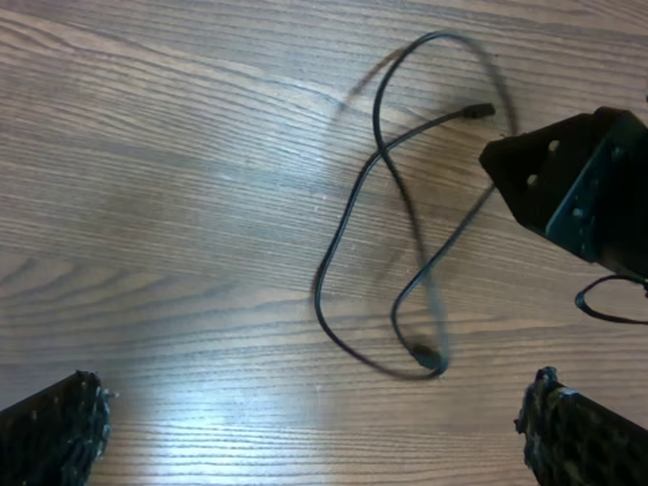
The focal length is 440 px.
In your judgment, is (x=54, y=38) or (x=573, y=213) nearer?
(x=573, y=213)

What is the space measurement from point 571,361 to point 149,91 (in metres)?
0.457

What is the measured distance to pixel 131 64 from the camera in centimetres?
30.4

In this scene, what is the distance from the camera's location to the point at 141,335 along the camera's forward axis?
1.093ft

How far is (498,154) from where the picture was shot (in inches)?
11.31

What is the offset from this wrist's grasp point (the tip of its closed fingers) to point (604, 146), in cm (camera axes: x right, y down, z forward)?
(13.0, -7.8, 10.5)

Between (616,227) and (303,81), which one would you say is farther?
(303,81)

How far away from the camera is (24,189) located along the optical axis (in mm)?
299

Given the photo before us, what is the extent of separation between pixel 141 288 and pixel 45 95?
148 mm

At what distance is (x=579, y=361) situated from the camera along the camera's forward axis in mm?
445

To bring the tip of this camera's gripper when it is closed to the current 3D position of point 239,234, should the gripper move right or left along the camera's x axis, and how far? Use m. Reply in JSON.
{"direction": "left", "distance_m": 0.064}

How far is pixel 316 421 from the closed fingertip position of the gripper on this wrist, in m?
0.311

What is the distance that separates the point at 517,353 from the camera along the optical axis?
1.390 feet

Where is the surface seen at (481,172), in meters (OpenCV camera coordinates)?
(0.137, -0.062, 0.385)

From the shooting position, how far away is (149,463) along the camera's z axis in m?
0.350

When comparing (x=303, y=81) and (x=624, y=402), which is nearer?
(x=303, y=81)

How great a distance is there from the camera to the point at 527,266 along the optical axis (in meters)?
0.411

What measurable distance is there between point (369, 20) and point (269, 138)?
0.397ft

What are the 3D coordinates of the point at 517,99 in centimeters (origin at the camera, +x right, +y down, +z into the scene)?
(16.9, -12.6, 38.3)

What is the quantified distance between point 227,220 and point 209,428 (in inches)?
6.77

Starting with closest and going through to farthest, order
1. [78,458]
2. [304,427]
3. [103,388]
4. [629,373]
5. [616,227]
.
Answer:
1. [78,458]
2. [616,227]
3. [103,388]
4. [304,427]
5. [629,373]

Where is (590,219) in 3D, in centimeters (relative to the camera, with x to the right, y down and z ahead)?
(13.1, -1.2, 21.5)

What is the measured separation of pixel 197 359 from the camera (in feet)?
1.139

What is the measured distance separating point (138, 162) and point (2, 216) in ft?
0.322

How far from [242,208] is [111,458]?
22.3 cm

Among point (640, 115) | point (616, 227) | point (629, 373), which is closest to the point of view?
point (616, 227)

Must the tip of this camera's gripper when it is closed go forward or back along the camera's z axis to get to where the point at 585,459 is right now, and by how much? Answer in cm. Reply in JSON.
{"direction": "back", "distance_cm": 1.7}
